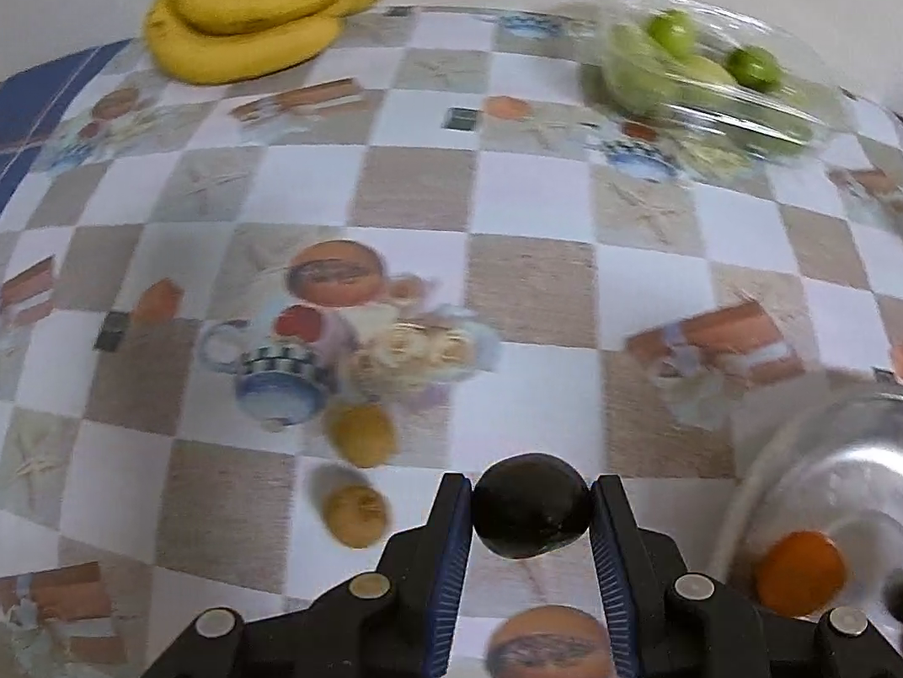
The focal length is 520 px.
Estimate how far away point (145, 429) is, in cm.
19.9
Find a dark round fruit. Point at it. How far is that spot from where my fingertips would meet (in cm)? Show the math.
Where the fingertips would meet: at (523, 486), depth ≈ 13.1 cm
Dark round fruit: at (531, 505), depth ≈ 10.4 cm
Forward = object depth - fingertip depth = 10.4 - 13.1 = -2.7 cm
Right of the fingertips ≈ 0.2 cm
Down from the fingertips ≈ -0.3 cm
Distance = √(forward² + right² + down²) = √((-2.7)² + 0.2² + (-0.3)²) = 2.7 cm
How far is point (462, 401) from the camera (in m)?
0.227
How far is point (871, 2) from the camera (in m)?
0.320
